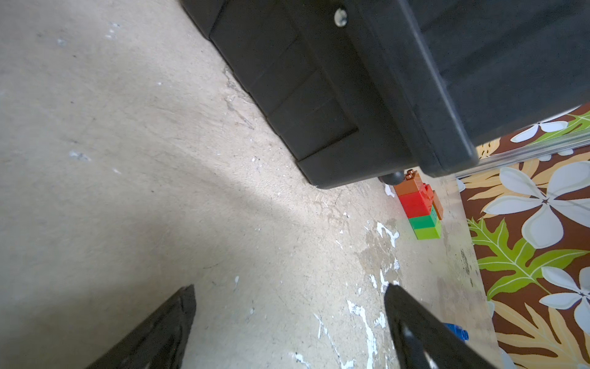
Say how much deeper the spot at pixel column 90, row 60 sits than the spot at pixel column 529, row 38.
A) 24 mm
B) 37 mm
A) 24 mm
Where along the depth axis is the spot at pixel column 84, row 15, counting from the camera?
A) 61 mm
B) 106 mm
B) 106 mm
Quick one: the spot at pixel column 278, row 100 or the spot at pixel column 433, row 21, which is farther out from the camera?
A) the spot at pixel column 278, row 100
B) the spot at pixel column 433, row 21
A) the spot at pixel column 278, row 100
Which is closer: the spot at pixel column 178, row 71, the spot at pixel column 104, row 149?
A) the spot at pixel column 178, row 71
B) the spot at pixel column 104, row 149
B) the spot at pixel column 104, row 149
